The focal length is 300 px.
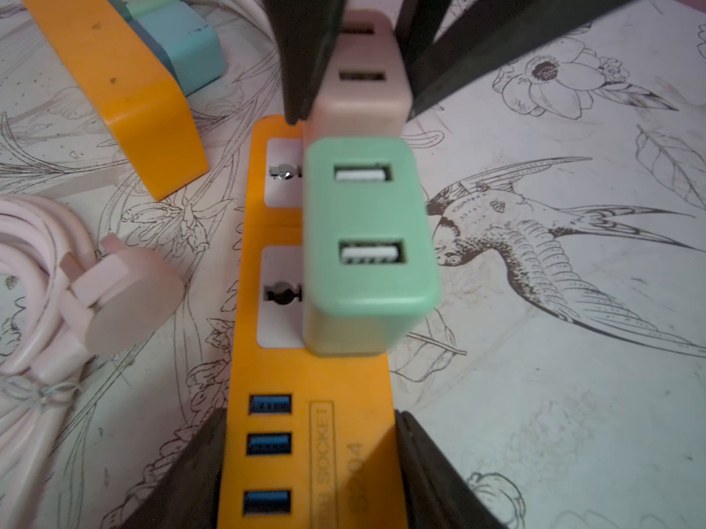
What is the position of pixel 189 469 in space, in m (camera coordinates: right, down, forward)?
(-0.039, 0.046, 0.068)

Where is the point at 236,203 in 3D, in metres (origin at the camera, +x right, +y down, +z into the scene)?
(-0.059, -0.029, 0.141)

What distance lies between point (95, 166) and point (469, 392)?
0.664ft

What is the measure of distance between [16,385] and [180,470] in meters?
0.068

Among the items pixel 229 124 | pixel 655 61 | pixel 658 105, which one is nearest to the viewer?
pixel 229 124

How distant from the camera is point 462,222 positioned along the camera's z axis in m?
0.159

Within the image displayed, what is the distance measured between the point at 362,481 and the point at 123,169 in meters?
0.166

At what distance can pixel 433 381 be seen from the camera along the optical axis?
0.125 metres

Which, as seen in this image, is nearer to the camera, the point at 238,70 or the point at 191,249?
the point at 191,249

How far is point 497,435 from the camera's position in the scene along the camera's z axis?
4.78 inches

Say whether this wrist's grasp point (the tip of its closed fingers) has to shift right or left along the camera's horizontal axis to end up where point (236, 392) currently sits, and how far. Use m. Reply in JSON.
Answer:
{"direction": "left", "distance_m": 0.019}

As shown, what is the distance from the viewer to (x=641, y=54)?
0.243 meters

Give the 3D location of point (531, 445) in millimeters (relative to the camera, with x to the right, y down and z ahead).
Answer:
(65, 63, 122)

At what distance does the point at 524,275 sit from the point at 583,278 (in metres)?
0.029

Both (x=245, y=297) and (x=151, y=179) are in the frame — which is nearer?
(x=245, y=297)

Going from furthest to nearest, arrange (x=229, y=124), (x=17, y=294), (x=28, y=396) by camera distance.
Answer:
(x=229, y=124) > (x=17, y=294) > (x=28, y=396)

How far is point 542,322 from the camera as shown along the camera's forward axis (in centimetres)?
14.4

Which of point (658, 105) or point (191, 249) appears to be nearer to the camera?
point (191, 249)

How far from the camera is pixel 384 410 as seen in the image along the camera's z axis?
83 millimetres

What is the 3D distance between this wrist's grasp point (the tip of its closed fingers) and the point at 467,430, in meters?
0.061

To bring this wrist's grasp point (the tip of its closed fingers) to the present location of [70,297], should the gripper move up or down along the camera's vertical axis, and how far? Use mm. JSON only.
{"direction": "up", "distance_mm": 39}

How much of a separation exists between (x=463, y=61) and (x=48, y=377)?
14.7cm

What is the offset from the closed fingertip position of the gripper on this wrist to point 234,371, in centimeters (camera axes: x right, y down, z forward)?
(-2.0, -2.1, -1.7)

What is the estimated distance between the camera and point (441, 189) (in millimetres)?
165

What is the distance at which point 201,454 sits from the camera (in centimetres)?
7.2

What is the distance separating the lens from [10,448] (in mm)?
88

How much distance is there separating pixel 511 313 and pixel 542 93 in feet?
0.496
